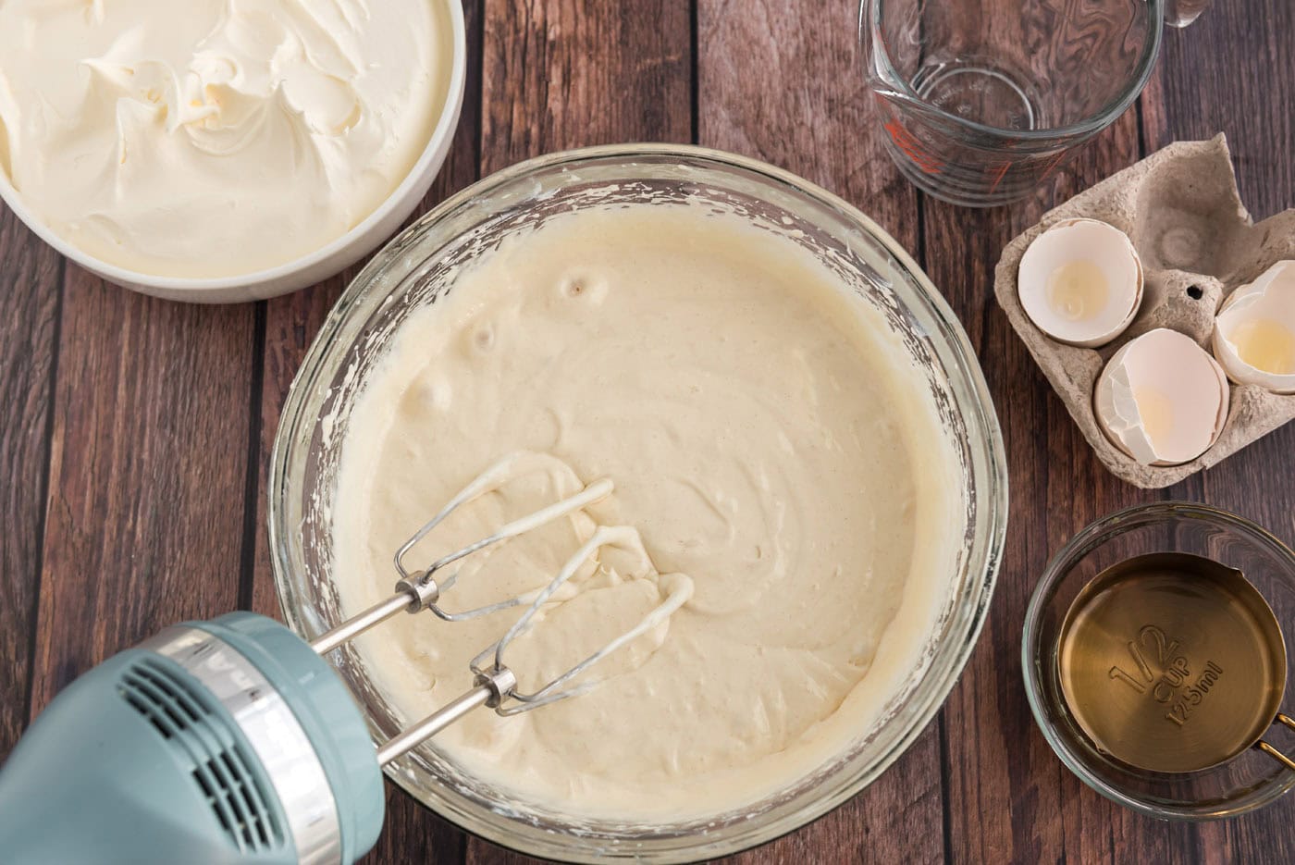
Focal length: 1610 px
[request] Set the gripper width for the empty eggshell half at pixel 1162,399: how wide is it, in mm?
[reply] About 44 millimetres
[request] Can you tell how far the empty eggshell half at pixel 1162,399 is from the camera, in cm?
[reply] About 53.7 centimetres
